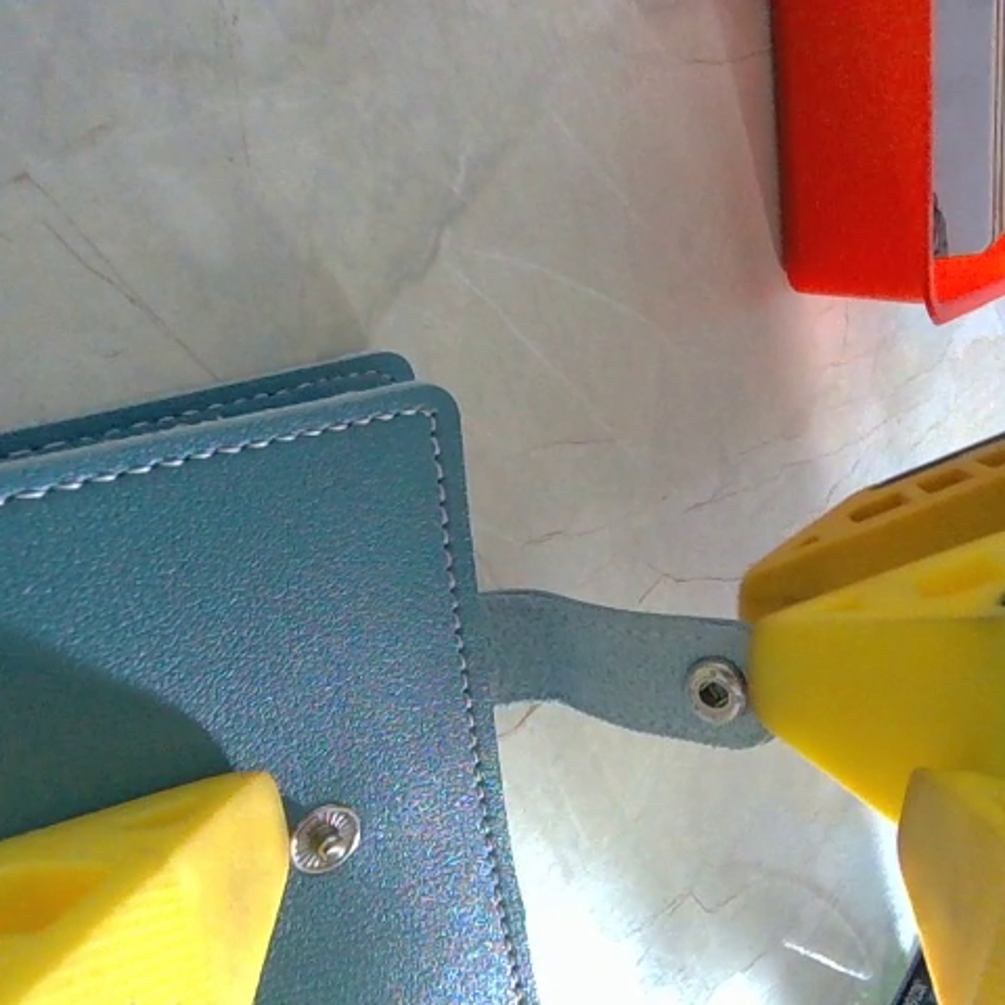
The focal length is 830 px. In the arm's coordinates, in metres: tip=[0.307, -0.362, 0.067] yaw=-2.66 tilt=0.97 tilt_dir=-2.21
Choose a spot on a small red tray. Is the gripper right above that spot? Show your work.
Small red tray: at (853, 57)
Going straight down, the gripper lands at: (427, 761)
Offset right in the image ≈ 0.120 m
Offset up in the image ≈ 0.128 m
Image right, in the arm's axes = (cos(yaw), sin(yaw)) = (cos(-2.66), sin(-2.66)) = (-0.886, -0.463)
Image up, in the arm's axes = (-sin(yaw), cos(yaw)) = (0.463, -0.886)
Move = offset right × image right + offset up × image up = 0.120 × (-0.886, -0.463) + 0.128 × (0.463, -0.886) = (-0.047, -0.169) m
Target = tip + move = (0.307, -0.362) + (-0.047, -0.169) = (0.260, -0.531) m
Distance to move = √((-0.047)² + (-0.169)²) = 0.175 m
Lined up (within 0.02 m)? 0.175 ≥ 0.02, so no
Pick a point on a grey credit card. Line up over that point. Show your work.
Grey credit card: at (959, 166)
Going straight down, the gripper lands at: (427, 761)
Offset right in the image ≈ 0.166 m
Offset up in the image ≈ 0.113 m
Image right, in the arm's axes = (cos(yaw), sin(yaw)) = (cos(-2.66), sin(-2.66)) = (-0.886, -0.463)
Image up, in the arm's axes = (-sin(yaw), cos(yaw)) = (0.463, -0.886)
Move = offset right × image right + offset up × image up = 0.166 × (-0.886, -0.463) + 0.113 × (0.463, -0.886) = (-0.095, -0.177) m
Target = tip + move = (0.307, -0.362) + (-0.095, -0.177) = (0.212, -0.539) m
Distance to move = √((-0.095)² + (-0.177)²) = 0.201 m
Lined up already (within 0.02 m)? 0.201 ≥ 0.02, so no
